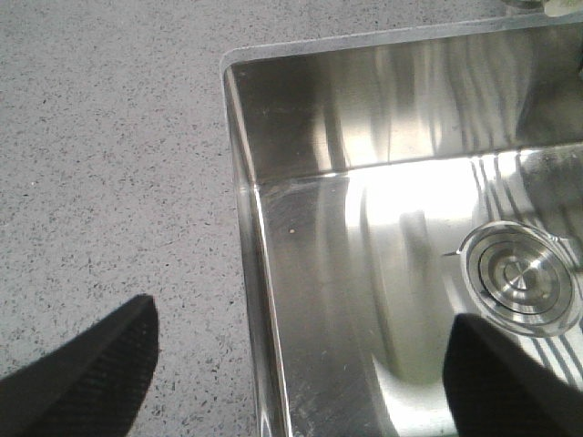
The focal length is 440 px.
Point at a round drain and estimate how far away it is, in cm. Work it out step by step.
Position in the image: (520, 278)
Edges: (509, 221), (531, 336)
Span in the image = sqrt((531 - 509)^2 + (336 - 221)^2) = 117 px
True span: about 12.6 cm
Depth = focal length * true span / span in the image = 440 * 12.6 / 117 = 47.4 cm
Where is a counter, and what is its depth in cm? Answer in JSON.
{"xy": [108, 164], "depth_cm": 32.3}
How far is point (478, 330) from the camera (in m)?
0.095
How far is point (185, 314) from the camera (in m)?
0.269
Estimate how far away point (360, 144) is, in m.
0.527
